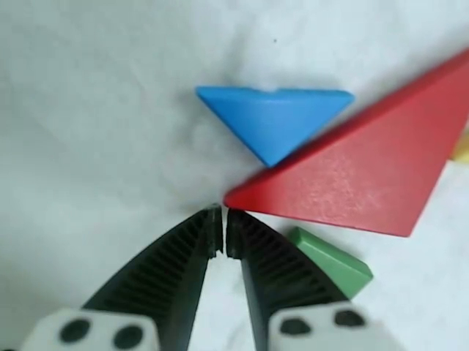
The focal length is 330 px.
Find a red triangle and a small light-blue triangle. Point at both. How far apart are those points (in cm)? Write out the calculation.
Red triangle: at (367, 175), depth: about 11.1 cm
Small light-blue triangle: at (274, 122), depth: about 10.1 cm
Gap in the image plane: about 3.6 cm
Depth gap = 11.1 - 10.1 = 1.0 cm
Straight-line distance = sqrt(gap in the image plane^2 + depth gap^2) = sqrt(3.6^2 + 1.0^2) = 3.7 cm
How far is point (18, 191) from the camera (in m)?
0.118
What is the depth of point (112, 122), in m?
0.110
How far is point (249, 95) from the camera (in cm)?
9.7
